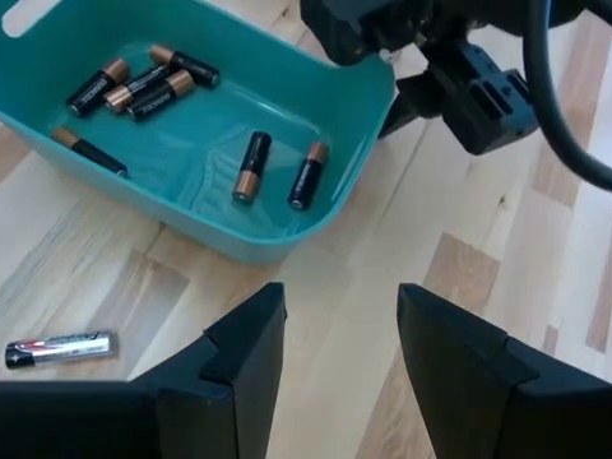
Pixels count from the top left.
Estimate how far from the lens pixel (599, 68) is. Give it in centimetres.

39.0 centimetres.

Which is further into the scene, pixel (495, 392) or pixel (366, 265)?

Pixel (366, 265).

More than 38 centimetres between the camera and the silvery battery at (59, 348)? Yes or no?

No.

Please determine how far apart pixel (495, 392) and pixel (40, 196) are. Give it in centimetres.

27.1 centimetres.

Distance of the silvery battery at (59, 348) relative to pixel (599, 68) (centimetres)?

49.3 centimetres.

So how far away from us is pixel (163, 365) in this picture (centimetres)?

6.5 centimetres.

